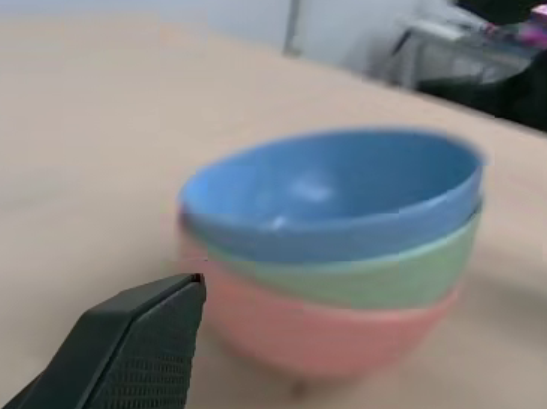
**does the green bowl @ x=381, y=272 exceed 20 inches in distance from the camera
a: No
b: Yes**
a: No

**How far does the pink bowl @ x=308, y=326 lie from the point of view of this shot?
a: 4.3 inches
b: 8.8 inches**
b: 8.8 inches

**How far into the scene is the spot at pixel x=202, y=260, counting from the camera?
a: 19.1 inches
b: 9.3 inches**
b: 9.3 inches

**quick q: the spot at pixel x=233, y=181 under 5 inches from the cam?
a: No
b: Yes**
a: No

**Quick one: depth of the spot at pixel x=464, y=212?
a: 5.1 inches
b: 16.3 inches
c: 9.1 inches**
c: 9.1 inches

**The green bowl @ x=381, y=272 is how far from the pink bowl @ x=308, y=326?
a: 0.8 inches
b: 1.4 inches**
b: 1.4 inches

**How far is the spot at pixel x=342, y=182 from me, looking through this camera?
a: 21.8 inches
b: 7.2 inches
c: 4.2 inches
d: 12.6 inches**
d: 12.6 inches

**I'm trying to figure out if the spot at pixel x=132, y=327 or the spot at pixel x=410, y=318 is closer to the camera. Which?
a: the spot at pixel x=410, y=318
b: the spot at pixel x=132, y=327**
b: the spot at pixel x=132, y=327

